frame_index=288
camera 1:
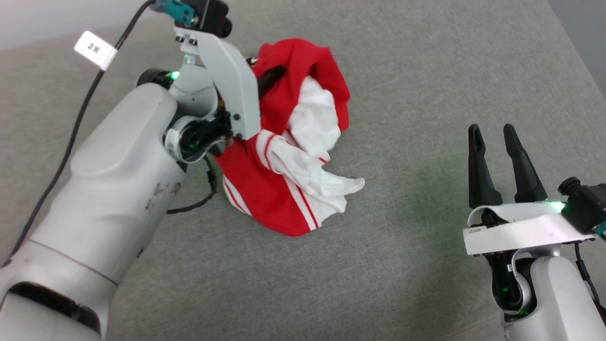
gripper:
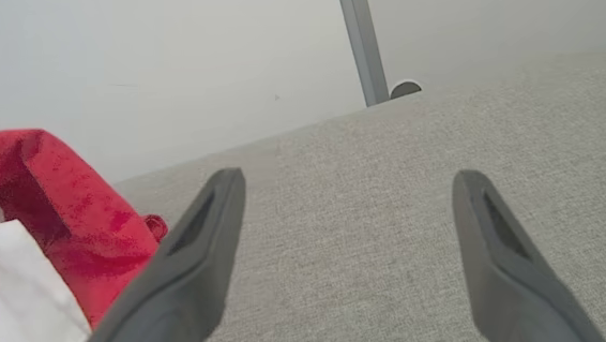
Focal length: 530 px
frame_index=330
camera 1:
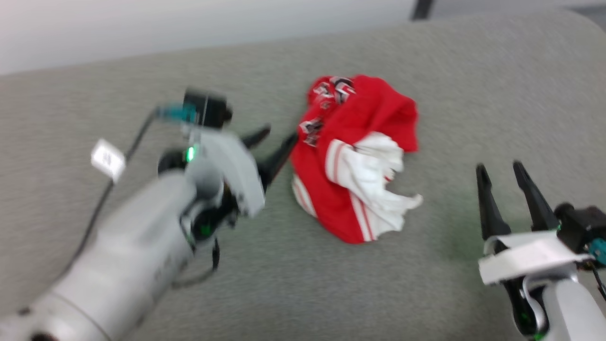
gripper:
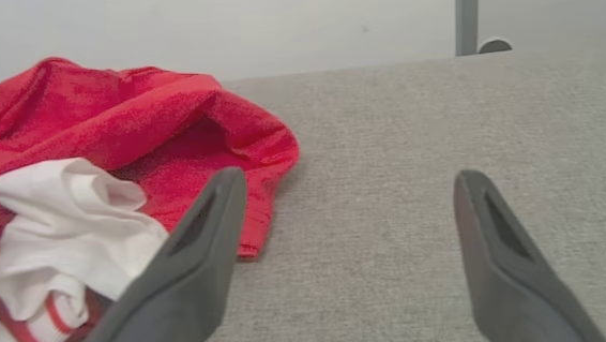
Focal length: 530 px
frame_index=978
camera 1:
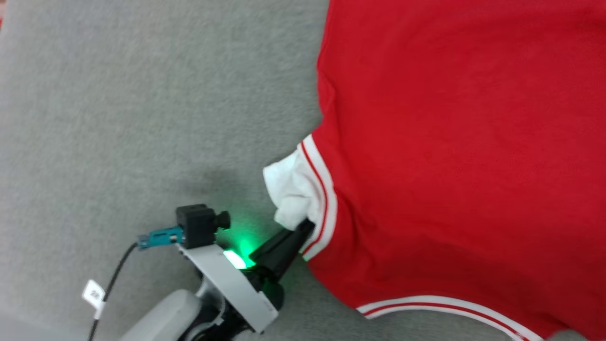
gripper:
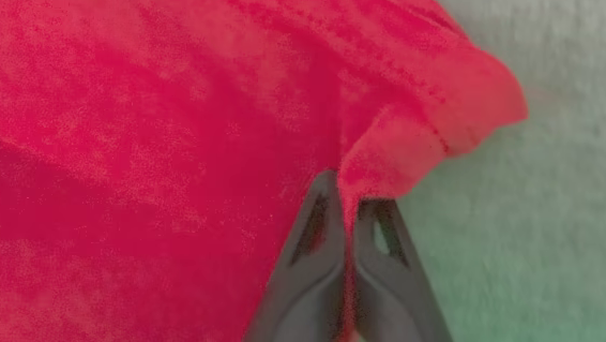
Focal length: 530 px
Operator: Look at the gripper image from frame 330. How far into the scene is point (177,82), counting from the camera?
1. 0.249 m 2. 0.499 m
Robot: 1
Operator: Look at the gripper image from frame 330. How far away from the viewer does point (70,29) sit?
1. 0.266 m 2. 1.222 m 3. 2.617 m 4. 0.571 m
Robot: 4
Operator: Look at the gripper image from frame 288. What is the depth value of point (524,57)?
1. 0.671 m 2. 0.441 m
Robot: 1
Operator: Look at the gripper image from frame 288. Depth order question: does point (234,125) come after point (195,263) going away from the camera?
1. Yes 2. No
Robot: 1
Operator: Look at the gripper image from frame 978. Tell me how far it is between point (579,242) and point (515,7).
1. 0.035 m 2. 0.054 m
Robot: 2
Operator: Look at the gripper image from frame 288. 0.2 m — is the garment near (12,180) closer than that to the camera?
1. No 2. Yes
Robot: 1
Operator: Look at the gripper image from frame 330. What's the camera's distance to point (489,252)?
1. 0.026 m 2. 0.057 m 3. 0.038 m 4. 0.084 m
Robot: 4
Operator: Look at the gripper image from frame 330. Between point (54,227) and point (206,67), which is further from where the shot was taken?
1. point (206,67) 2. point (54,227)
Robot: 1
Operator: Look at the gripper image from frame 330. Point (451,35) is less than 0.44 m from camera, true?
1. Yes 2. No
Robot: 2
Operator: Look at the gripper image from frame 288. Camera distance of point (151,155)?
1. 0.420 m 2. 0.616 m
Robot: 2
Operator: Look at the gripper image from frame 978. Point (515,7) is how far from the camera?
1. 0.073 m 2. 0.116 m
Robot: 2
